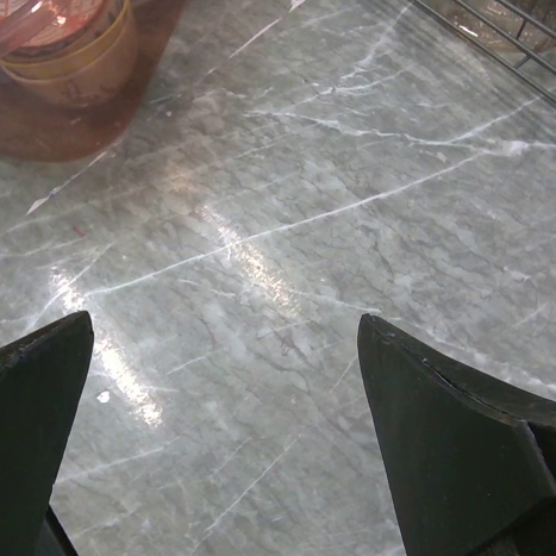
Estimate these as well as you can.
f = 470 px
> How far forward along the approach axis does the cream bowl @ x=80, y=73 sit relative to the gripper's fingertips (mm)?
259 millimeters
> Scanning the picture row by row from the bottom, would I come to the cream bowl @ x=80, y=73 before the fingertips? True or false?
false
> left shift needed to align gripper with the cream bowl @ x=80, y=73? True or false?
true
